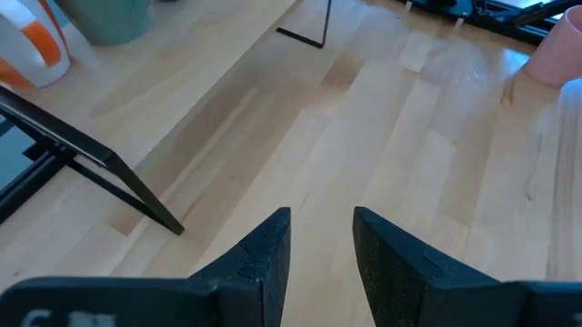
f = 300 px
Quick one: tapping the handle to move it farther from the green mug @ <112, 21>. left or right side, as seen in the image? Answer: right
After swapping the green mug @ <112, 21> with the handle, is the green mug @ <112, 21> on the right or left side of the handle, as seen by the camera? Answer: left
